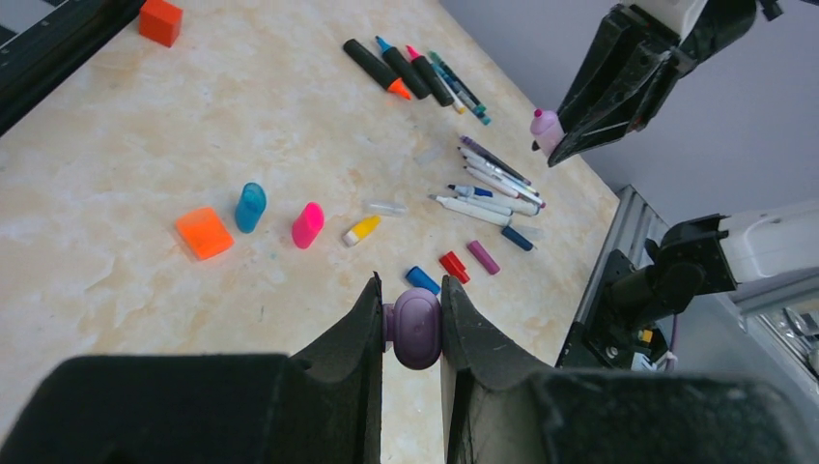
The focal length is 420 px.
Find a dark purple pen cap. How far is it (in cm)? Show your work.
Location: (413, 314)
Endpoints: (412, 289), (412, 368)
Size in the image = 368 − 289 = 79 px
True size ≈ 2.3 cm
Depth = focal length × true size ÷ size in the image = 420 × 2.3 ÷ 79 = 12.2 cm
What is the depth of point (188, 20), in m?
0.389
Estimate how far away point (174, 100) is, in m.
0.339
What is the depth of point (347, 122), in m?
0.438
